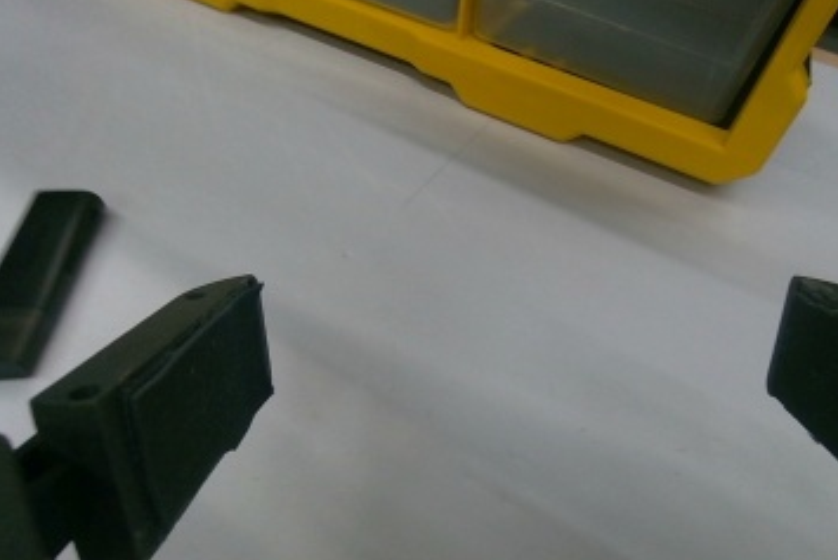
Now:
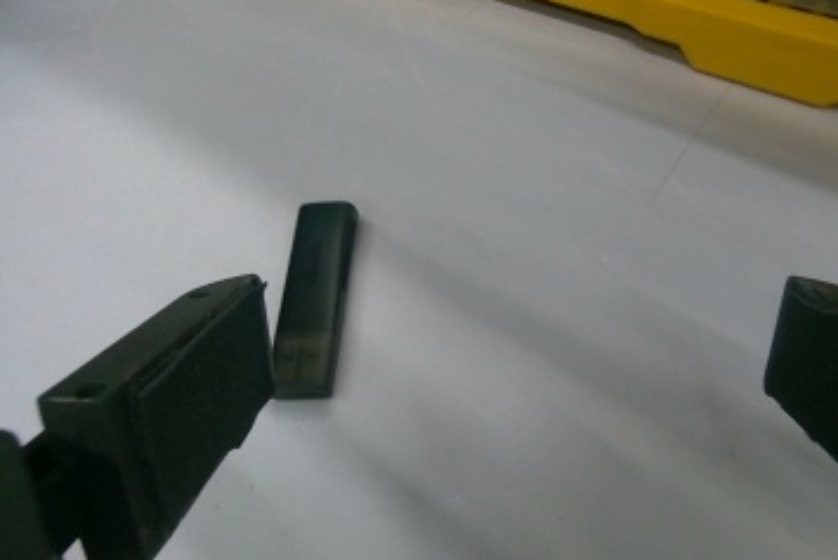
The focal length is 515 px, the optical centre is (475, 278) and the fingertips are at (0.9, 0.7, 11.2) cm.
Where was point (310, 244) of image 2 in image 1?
[37, 227]
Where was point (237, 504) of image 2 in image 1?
out of view
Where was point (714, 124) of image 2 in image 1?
[471, 148]
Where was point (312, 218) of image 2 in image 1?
[46, 203]
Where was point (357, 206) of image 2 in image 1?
[104, 198]
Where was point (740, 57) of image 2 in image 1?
[496, 96]
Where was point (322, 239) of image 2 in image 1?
[51, 223]
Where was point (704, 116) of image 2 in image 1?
[465, 142]
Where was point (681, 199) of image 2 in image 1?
[430, 207]
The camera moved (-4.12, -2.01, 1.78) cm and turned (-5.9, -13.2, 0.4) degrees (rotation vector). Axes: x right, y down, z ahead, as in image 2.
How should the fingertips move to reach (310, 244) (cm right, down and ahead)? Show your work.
In image 1: (37, 227)
Lens distortion: small
Without the rotation = (37, 227) rotated by (5.9, 13.2, -0.4) degrees = (206, 186)
Shift in x = 206 - 310 = -104 px
Pixels from centre = 206 - 475 = -269 px
Depth = (focal length * move right - pixels from centre * move ahead) / shift = (515 * (-4.12) - (-269) * 1.78) / (-104) = (-2121.8 - (-478.82)) / (-104) = -1642.98 / (-104) = 15.8 cm
Right of the camera = (x - centre x) * depth / focal length = (310 - 475) * 15.8 / 515 = -5.1 cm
Down from the camera = (y - centre y) * depth / focal length = (244 - 278) * 15.8 / 515 = -1.0 cm
Offset = (right, down, depth) - fingertips = (-5.1, -1.0, 15.8) - (0.9, 0.7, 11.2) = (-6.0, -1.7, 4.6) cm
Is that point where the fingertips would close? no
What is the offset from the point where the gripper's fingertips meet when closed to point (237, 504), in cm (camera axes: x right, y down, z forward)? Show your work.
In image 1: out of view, so can't triangulate
Depth ≈ 12.0 cm
Right of the camera = (x - centre x) * depth / focal length = (237 - 475) * 12.0 / 515 = -5.5 cm
Down from the camera = (y - centre y) * depth / focal length = (504 - 278) * 12.0 / 515 = 5.3 cm
Offset = (right, down, depth) - fingertips = (-5.5, 5.3, 12.0) - (0.9, 0.7, 11.2) = (-6.4, 4.6, 0.8) cm
Is that point where the fingertips would close? no
